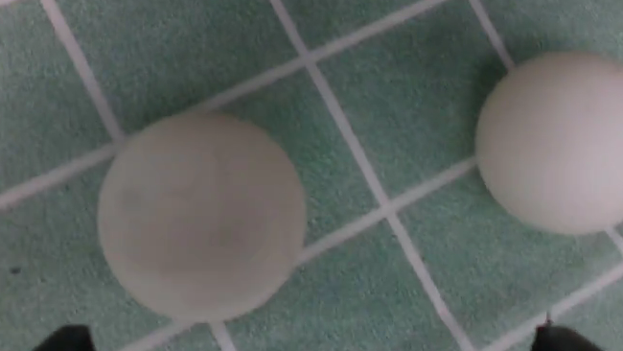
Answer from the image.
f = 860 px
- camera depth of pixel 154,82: 20 cm.
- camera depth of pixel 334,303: 20 cm.
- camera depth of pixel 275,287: 18 cm.
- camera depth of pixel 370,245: 21 cm.
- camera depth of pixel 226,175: 18 cm.
